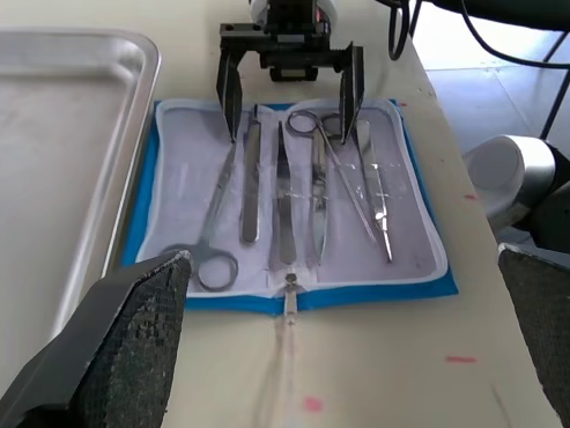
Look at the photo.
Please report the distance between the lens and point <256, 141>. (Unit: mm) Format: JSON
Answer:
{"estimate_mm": 320}
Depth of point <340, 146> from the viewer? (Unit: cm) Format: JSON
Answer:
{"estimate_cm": 31.8}
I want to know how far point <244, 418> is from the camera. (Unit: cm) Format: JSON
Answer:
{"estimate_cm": 21.5}
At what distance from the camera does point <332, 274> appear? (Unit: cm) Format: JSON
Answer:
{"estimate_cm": 25.6}
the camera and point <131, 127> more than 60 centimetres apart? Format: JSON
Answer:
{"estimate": false}
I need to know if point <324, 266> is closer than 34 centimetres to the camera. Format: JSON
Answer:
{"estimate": true}
